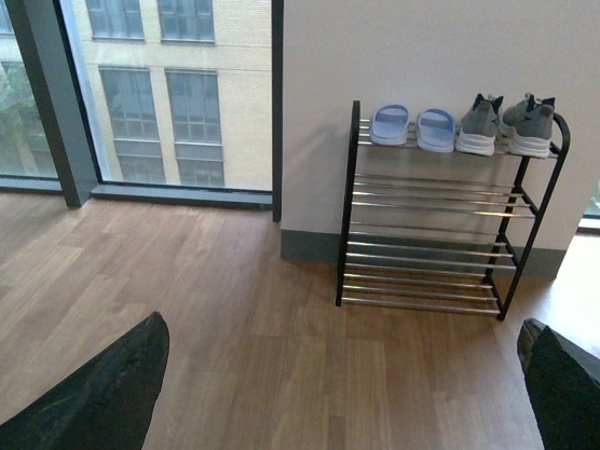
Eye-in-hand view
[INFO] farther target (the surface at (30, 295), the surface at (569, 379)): the surface at (30, 295)
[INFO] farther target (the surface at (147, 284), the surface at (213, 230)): the surface at (213, 230)
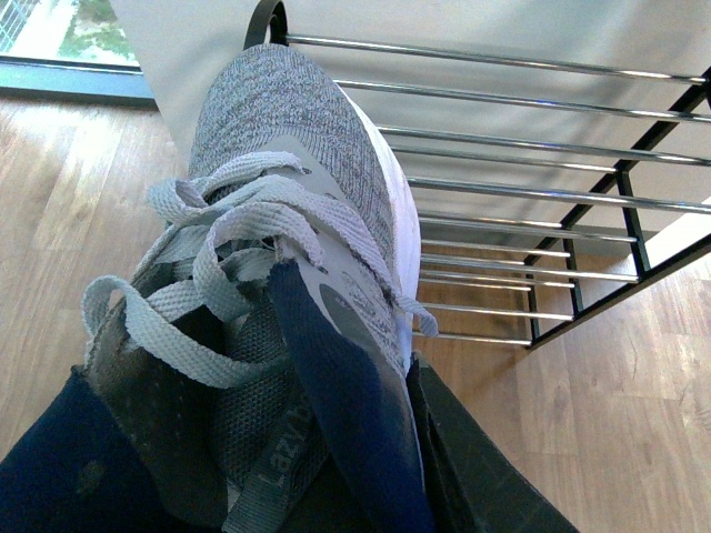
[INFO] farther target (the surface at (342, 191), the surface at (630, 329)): the surface at (630, 329)
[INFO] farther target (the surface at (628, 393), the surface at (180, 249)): the surface at (628, 393)
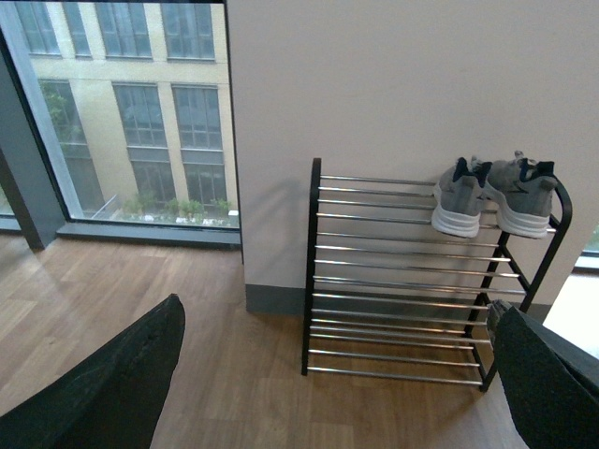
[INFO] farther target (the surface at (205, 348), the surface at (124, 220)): the surface at (124, 220)
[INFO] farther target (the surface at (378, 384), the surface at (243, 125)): the surface at (378, 384)
